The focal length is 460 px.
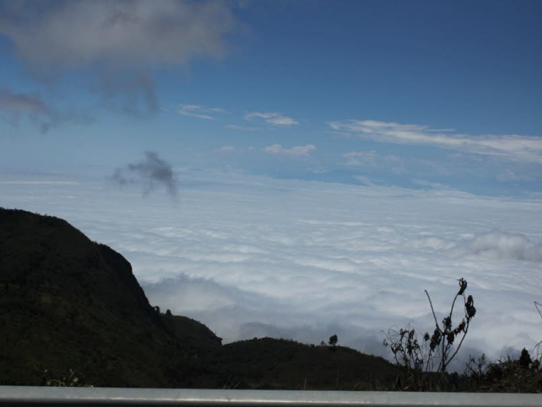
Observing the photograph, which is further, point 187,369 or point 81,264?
point 81,264

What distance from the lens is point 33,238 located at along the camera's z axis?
59.5 m

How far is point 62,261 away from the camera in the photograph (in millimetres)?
57865

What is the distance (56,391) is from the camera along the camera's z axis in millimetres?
2147

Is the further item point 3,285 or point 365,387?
point 3,285

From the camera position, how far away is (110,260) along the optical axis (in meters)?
77.0

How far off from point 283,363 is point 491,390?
142 feet

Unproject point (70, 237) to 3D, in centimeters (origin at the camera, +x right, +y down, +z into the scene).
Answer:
(-2860, 488, 6504)

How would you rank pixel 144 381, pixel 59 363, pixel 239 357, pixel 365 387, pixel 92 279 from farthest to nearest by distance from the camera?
1. pixel 92 279
2. pixel 239 357
3. pixel 144 381
4. pixel 59 363
5. pixel 365 387

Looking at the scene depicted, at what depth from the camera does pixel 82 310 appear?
46153 millimetres

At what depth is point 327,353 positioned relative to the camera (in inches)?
1949

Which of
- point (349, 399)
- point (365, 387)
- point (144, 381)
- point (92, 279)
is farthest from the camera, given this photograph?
point (92, 279)

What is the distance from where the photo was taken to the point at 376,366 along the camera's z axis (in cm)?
4274

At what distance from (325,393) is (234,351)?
5296 cm

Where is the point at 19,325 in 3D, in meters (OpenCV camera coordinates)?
(-16.99, 8.24, 30.79)

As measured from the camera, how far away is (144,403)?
214 cm

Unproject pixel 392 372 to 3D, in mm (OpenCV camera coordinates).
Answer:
(1894, 2622, 7100)

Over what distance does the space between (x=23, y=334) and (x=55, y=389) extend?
31805mm

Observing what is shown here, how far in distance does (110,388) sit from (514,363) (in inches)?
237

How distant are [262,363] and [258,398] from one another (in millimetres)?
47704

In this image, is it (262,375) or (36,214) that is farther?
(36,214)

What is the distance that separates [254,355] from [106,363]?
1994 centimetres

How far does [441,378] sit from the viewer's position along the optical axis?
5679 millimetres
